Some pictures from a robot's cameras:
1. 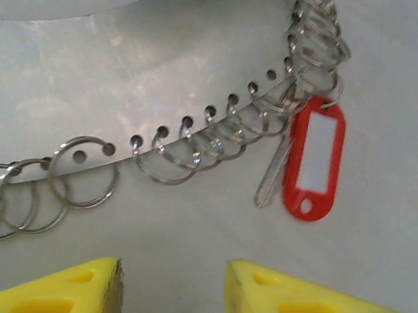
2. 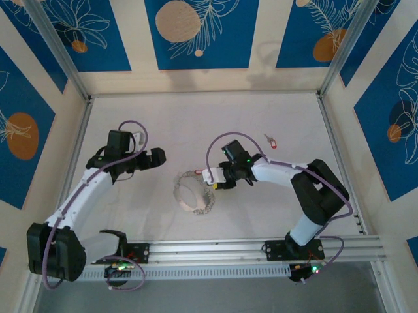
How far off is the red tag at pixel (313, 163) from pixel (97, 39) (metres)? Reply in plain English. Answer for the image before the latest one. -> About 0.093 m, straight-line.
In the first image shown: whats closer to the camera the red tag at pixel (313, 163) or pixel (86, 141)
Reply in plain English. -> Should be pixel (86, 141).
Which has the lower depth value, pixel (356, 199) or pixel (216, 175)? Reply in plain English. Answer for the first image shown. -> Going with pixel (216, 175).
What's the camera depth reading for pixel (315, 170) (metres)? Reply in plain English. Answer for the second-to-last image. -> Estimated at 0.150 m.
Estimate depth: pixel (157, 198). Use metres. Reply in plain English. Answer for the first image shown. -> It's roughly 0.128 m from the lens.
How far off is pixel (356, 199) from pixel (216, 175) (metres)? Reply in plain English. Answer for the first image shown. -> Roughly 0.061 m in a straight line.
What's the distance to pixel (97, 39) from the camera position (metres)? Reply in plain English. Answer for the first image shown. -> Close to 0.124 m.
